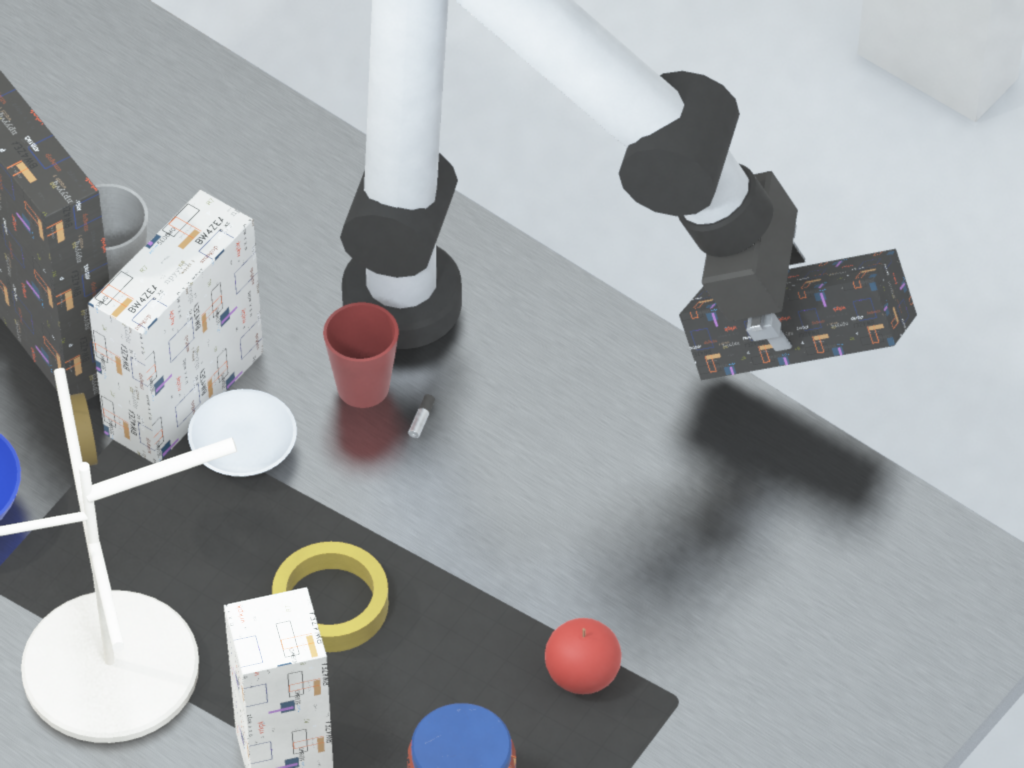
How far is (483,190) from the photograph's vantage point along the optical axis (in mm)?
4749

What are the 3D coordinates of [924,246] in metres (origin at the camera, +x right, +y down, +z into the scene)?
(0.464, -0.155, 4.699)

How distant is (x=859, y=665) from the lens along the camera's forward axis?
11.797 ft

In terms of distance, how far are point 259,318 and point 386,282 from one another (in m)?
0.119

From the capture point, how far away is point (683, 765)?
353.4 centimetres

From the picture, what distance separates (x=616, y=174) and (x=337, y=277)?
37.74 inches

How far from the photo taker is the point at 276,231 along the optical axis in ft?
12.765

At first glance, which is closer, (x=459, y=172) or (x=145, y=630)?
(x=145, y=630)

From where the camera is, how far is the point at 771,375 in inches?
180.59

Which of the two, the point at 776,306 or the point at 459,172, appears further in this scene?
the point at 459,172

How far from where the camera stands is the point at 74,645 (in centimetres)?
359.0

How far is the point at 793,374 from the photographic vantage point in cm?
458.8

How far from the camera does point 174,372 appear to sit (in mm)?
3666

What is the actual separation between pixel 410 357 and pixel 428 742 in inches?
19.15

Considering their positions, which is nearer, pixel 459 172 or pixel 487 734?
pixel 487 734

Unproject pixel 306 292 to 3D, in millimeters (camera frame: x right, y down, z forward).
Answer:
(-189, -84, 3846)

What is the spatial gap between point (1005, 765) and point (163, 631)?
106.9 centimetres
